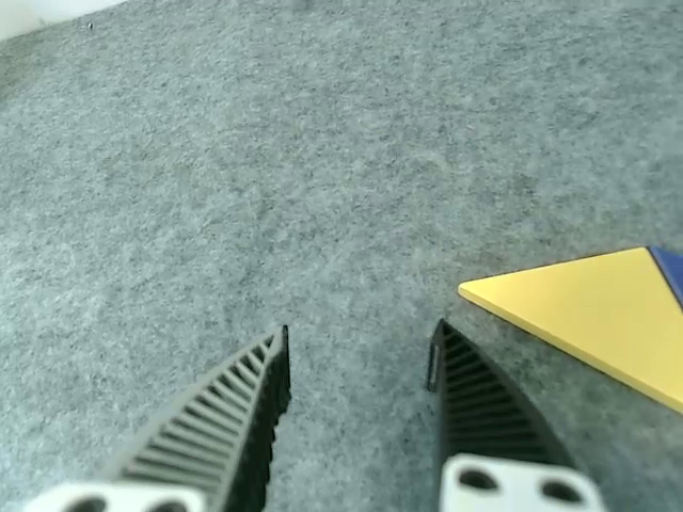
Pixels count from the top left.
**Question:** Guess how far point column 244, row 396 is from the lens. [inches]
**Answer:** 4.0 inches.

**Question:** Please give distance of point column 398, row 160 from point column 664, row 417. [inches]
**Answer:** 5.8 inches.

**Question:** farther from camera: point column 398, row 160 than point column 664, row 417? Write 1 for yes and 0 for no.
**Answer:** 1

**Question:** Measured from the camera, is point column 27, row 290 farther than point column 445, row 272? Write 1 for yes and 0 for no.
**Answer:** 1

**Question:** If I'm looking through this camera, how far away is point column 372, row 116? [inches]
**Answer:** 10.0 inches.

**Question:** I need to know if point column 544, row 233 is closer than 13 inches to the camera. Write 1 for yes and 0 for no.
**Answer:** 1

